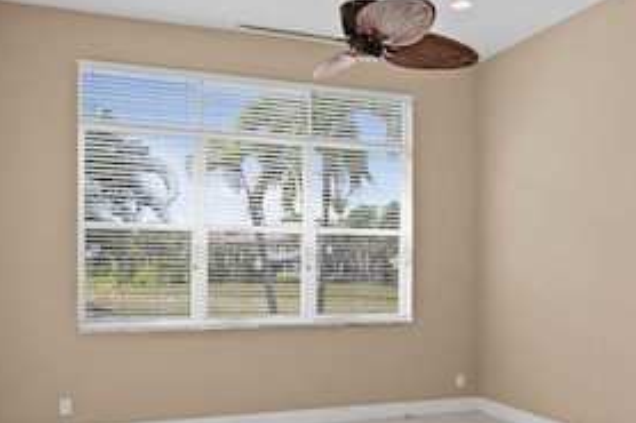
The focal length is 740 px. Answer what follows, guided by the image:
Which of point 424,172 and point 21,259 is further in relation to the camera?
point 424,172

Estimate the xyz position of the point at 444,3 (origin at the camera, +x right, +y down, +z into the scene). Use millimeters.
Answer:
(881, -1421, 5169)

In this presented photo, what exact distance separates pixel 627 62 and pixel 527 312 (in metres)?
2.02

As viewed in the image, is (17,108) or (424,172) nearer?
(17,108)

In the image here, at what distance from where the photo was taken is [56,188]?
531 centimetres

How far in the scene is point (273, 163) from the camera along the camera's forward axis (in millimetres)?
5883

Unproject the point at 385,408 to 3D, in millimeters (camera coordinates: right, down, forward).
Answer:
(562, 1628, 6017)

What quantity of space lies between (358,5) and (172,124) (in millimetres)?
2443

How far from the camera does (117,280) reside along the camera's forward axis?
542 centimetres

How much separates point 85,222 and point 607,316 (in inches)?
145

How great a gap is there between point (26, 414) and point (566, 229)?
4029mm

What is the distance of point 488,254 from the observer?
627cm

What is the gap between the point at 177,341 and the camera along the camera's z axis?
5502 millimetres

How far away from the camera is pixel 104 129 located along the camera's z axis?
17.9 feet

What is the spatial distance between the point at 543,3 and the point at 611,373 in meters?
2.57

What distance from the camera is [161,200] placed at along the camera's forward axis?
5.56 meters

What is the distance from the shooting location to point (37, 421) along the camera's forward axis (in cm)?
514

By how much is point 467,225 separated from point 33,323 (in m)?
3.57

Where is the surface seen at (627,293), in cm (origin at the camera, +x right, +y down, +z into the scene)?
(203, 54, 474)

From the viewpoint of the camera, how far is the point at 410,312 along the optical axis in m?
6.16
